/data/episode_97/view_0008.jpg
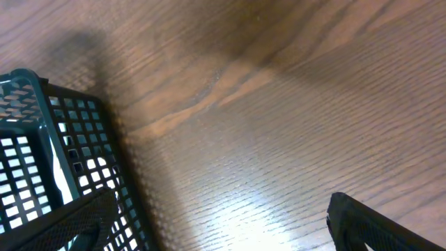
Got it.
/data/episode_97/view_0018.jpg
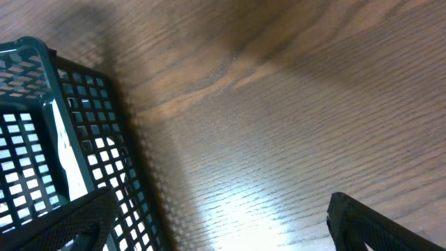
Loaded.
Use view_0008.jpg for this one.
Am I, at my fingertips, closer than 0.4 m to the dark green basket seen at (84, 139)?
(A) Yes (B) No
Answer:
A
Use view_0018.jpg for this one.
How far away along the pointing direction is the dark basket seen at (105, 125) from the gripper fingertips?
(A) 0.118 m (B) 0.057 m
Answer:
A
